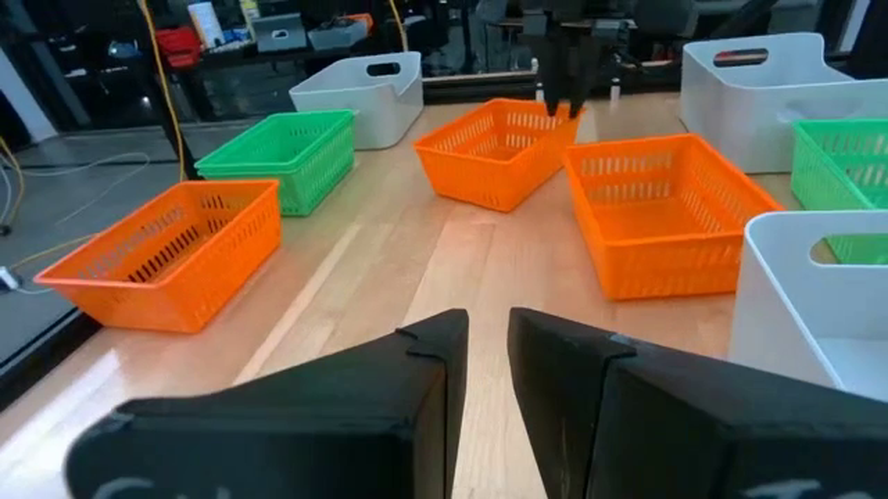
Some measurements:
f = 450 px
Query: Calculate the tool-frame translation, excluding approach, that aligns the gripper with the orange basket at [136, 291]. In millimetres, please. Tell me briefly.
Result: You'd move 228 mm left and 76 mm down.
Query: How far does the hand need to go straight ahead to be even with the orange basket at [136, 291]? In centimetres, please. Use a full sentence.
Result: The along-axis distance from the fingertips to the orange basket at [136, 291] works out to 18.5 cm.
